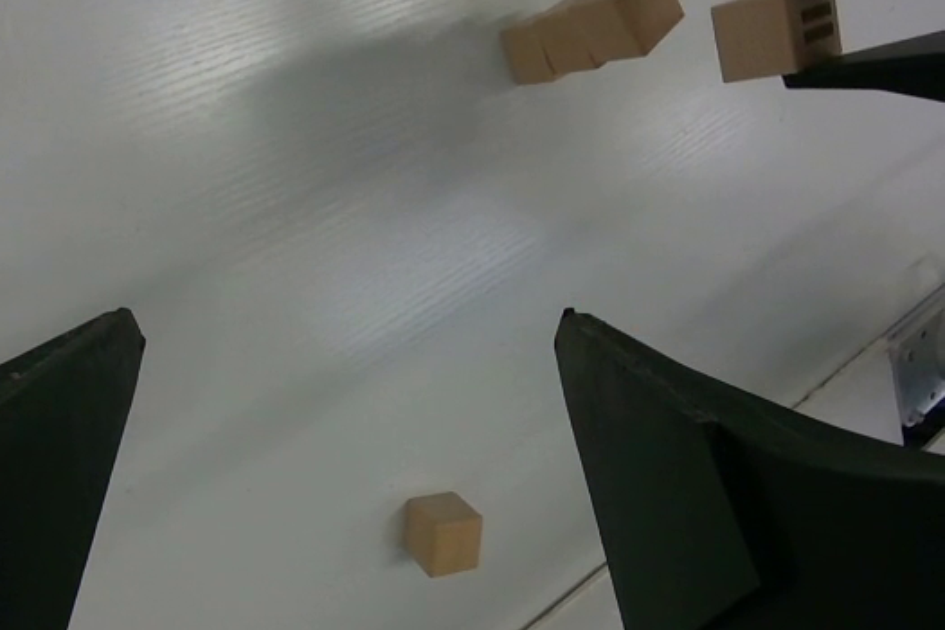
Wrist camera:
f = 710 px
**Width across the wooden cube at (443, 528), please.**
Roughly 4 centimetres

**What's the depth of the plain cube at (526, 60) in this frame?**
Roughly 36 centimetres

